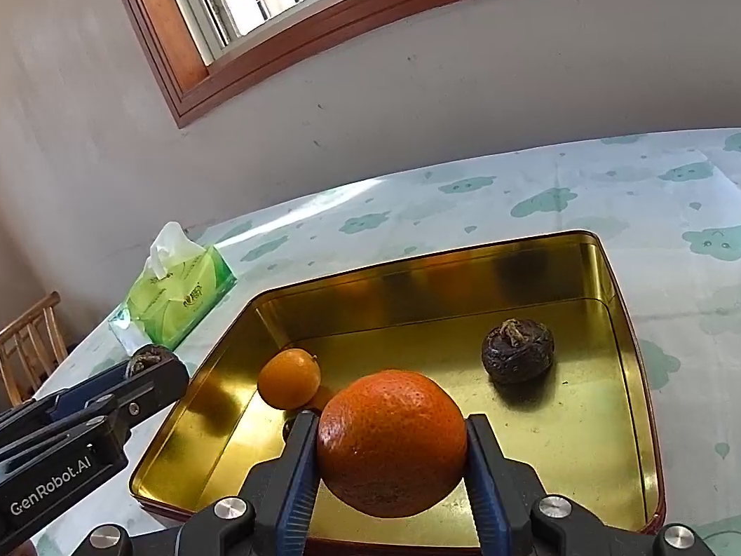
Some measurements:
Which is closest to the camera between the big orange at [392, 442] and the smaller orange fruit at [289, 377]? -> The big orange
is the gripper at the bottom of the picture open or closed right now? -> it's partly open, with its two jaws closed around a round fruit.
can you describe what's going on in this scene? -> a gripper is holding an orange citrus fruit over a shiny gold tin, which has a smaller orange fruit and dark, wrinkled round items in it. the tin sits on a table covered with a pale cloth with green cloud shapes, next to a green tissue pack. another black gripper arm is on the left, and there's a wood-framed window in the wall behind.
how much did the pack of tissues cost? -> can't tell from the photo
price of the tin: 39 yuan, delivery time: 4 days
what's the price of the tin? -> 39 yuan
